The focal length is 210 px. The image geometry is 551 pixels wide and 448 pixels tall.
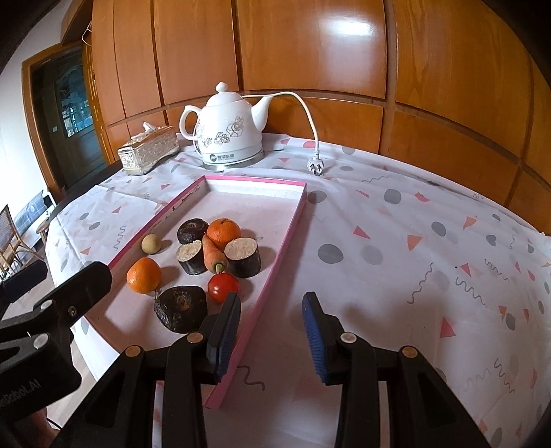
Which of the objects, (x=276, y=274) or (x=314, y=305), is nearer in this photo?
(x=314, y=305)

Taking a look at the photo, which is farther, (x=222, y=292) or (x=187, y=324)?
(x=222, y=292)

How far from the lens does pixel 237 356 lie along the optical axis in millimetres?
147

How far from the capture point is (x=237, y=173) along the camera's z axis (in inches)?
15.74

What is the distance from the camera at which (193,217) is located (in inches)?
12.14

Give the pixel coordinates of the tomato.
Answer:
(224,287)

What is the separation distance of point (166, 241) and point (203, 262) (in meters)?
0.091

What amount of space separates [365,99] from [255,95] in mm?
285

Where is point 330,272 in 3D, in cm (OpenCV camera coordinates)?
(6.4, 3.4, 22.0)

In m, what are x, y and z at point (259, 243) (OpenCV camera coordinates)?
(-0.013, 0.004, 0.256)

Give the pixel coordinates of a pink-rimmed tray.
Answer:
(284, 237)

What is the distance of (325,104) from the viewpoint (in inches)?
16.25

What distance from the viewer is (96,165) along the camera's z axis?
2.800m

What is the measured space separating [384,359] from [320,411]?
99mm

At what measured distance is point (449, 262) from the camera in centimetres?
21.9

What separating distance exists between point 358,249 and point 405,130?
1.116ft

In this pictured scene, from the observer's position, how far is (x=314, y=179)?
34.2cm

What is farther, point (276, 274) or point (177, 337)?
point (276, 274)

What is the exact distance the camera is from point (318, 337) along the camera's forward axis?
0.081 meters
